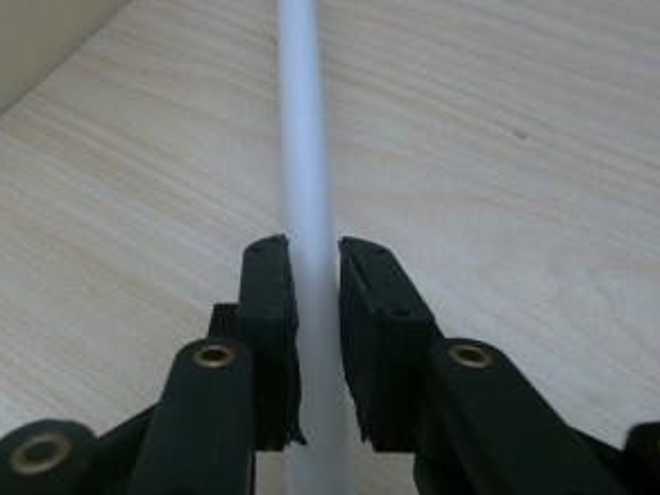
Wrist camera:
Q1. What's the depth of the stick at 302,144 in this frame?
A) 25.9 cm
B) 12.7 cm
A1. B

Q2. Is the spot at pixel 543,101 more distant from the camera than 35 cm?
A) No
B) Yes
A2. A

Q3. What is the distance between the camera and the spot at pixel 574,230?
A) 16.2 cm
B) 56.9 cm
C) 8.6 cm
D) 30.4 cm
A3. A

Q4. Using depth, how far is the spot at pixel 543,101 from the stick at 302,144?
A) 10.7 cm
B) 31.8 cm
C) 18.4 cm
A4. A

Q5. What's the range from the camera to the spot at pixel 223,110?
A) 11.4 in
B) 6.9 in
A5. B

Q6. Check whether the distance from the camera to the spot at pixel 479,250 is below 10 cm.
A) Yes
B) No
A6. B

